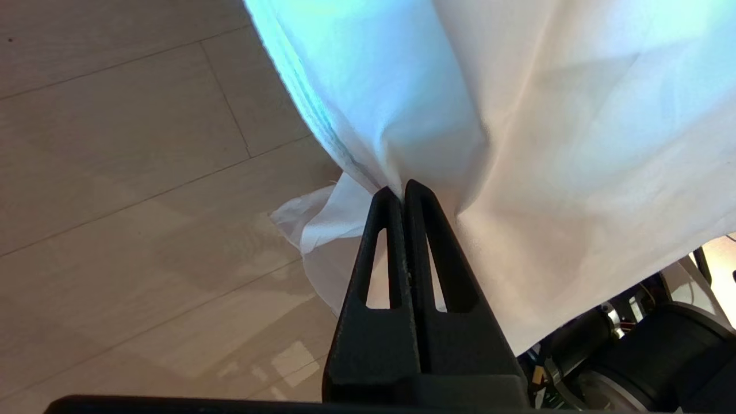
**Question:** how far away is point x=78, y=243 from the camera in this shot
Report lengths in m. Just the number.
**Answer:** 0.590

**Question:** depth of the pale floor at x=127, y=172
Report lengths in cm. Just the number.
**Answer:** 60.7

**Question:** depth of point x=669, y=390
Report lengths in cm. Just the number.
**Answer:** 44.5

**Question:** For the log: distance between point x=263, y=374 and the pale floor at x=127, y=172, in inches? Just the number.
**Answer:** 17.8

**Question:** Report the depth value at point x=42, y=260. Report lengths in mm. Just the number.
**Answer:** 572

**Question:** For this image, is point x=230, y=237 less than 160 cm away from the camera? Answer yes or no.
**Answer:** Yes

